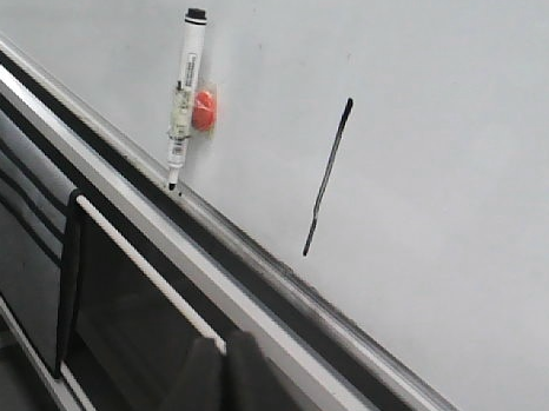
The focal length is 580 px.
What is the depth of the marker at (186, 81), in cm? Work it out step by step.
Real span ≈ 13.8 cm
Edges: (170, 190), (197, 8)
Apparent span = sqrt((197 - 170)^2 + (190 - 8)^2) = 184 px
Depth = focal length * real span / apparent span = 580 * 13.8 / 184 = 43.5 cm
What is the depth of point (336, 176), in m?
0.347
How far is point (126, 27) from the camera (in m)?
0.502
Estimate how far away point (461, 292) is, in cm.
29.7
